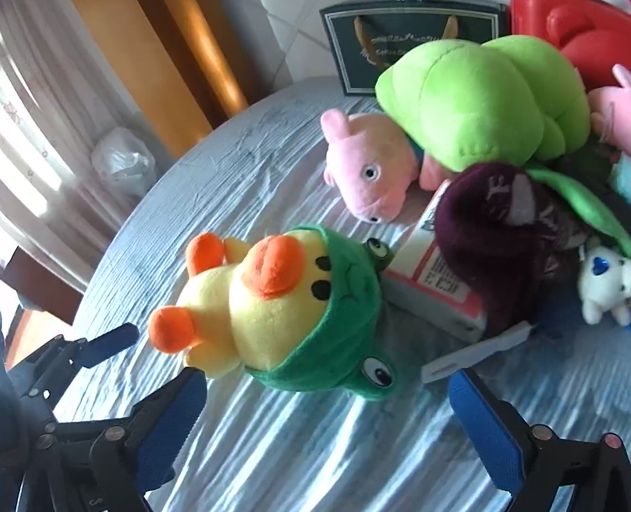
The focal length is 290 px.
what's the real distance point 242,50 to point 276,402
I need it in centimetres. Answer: 69.9
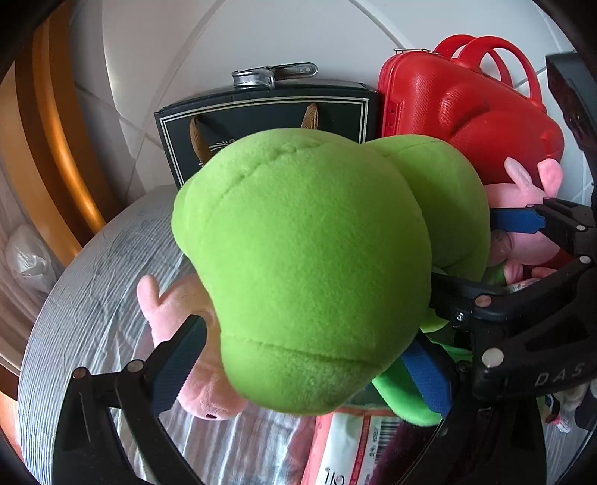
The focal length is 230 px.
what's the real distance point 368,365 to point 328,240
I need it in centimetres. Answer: 4.0
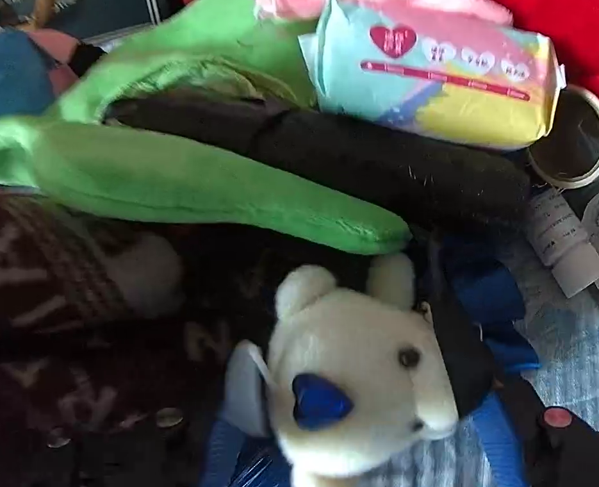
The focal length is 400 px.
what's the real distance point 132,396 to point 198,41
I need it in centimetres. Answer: 16.4
